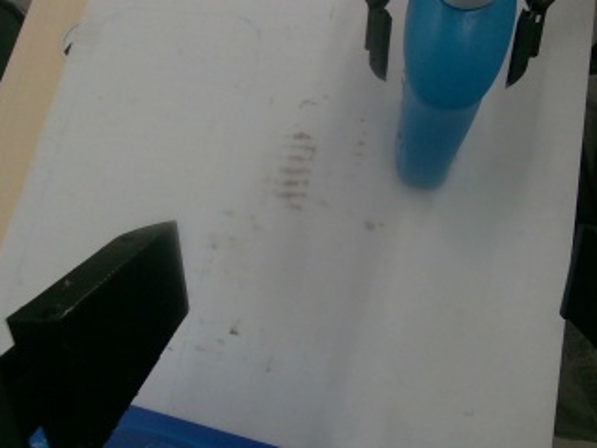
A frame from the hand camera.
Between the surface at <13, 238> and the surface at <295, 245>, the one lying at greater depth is the surface at <13, 238>.
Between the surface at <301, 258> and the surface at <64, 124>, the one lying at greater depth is the surface at <64, 124>.
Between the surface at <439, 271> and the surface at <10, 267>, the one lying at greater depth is the surface at <10, 267>.
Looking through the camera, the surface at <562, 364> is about 37 cm away.
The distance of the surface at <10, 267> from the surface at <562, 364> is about 54 cm.
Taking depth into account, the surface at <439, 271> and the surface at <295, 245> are 12 cm apart.
